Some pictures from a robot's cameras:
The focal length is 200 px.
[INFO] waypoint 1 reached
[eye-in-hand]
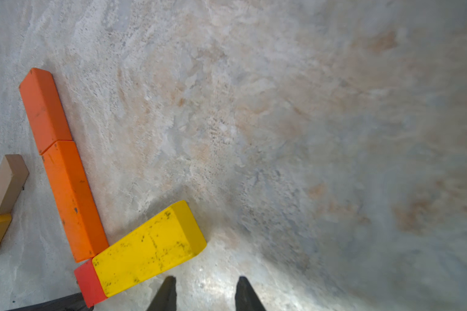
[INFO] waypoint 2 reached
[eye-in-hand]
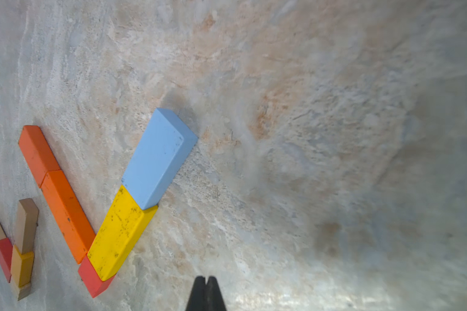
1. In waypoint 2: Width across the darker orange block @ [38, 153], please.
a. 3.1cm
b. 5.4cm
a.
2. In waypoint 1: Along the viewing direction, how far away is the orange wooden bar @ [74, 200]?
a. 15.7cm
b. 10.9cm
a.
